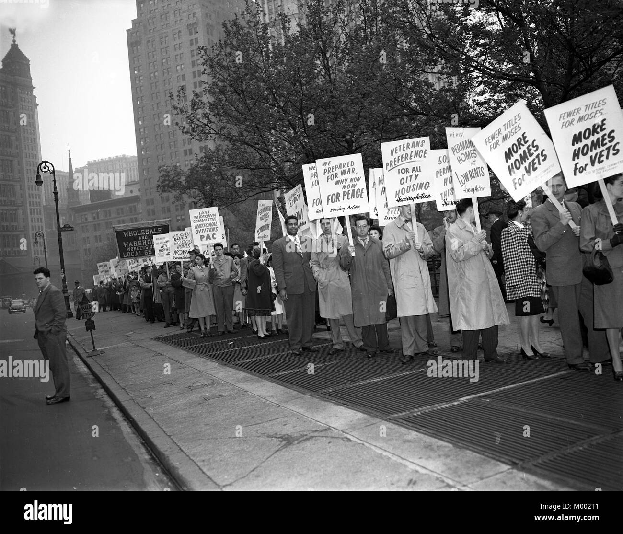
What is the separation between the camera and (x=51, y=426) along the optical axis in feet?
23.9

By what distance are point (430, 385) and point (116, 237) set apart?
18.3 meters

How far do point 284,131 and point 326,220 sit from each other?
978 centimetres

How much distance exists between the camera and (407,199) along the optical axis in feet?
27.6

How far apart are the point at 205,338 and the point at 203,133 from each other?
9422 mm

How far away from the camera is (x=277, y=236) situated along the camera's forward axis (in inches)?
1692

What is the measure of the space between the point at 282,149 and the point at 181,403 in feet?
42.8

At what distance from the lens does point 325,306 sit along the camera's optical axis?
10.0 meters

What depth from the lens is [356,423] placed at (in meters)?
5.59

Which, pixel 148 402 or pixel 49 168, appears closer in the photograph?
pixel 148 402

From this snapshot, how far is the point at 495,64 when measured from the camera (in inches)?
561

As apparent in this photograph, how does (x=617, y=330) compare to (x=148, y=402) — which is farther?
(x=148, y=402)

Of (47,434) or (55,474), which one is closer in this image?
(55,474)

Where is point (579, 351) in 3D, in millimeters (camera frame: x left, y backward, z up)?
(-3155, -6953, -995)

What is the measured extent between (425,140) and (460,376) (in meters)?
3.38

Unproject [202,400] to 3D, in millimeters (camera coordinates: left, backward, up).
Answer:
(1364, -7426, -1677)

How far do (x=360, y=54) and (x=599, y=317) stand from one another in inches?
532

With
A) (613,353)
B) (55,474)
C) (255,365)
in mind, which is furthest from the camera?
(255,365)

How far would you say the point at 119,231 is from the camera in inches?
908

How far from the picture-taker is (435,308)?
8.68 meters

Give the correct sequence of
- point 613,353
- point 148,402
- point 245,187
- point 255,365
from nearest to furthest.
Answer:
point 613,353, point 148,402, point 255,365, point 245,187

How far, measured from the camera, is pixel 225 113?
2006 cm

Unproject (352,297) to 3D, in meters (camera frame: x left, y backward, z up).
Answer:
(-0.65, -9.37, -0.48)
